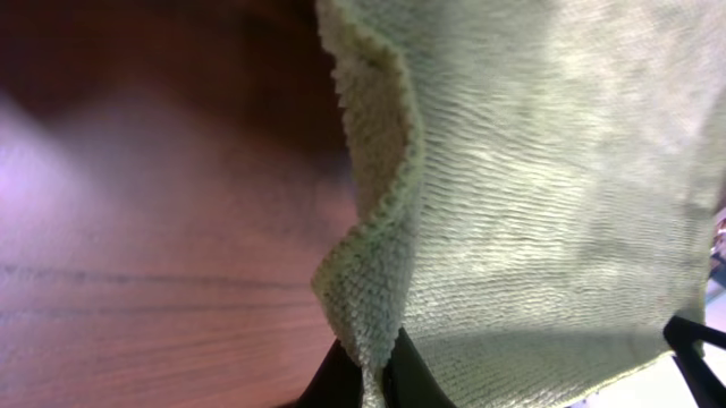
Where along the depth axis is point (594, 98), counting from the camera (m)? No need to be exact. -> 0.14 m
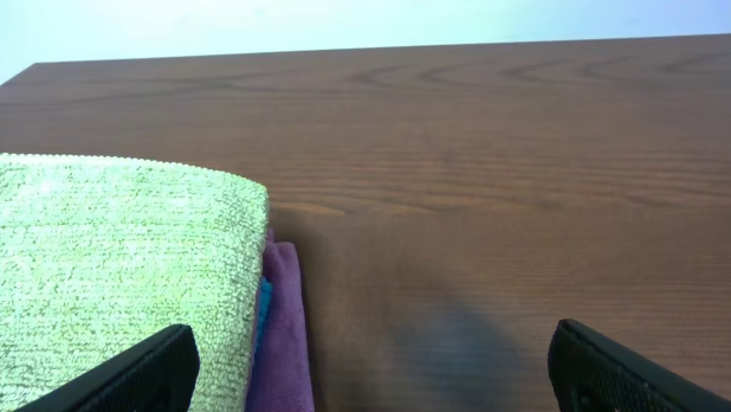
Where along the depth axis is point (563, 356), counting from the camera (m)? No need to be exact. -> 0.08 m
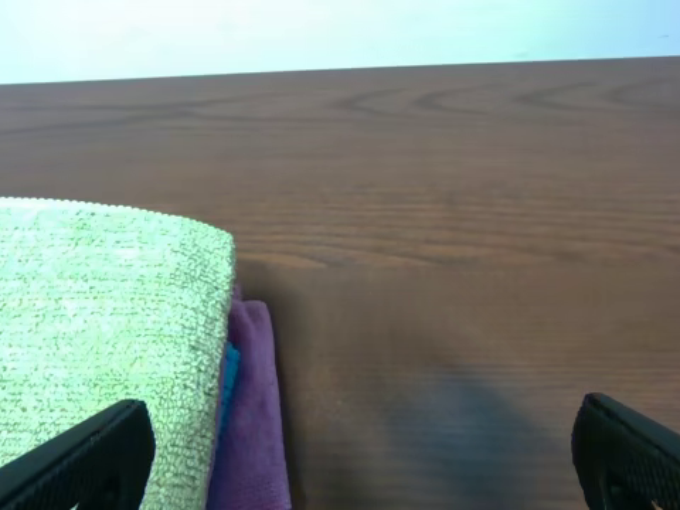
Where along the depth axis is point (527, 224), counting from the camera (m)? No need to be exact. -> 0.34 m
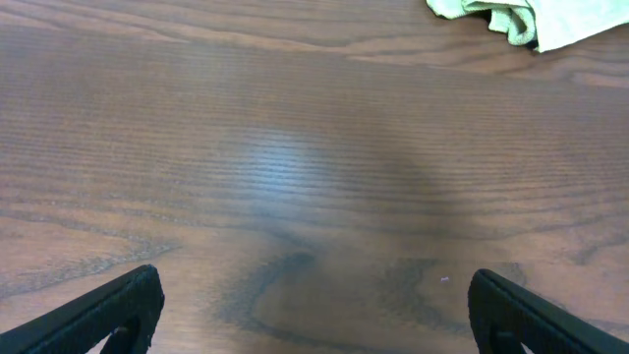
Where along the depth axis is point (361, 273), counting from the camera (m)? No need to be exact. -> 0.19 m
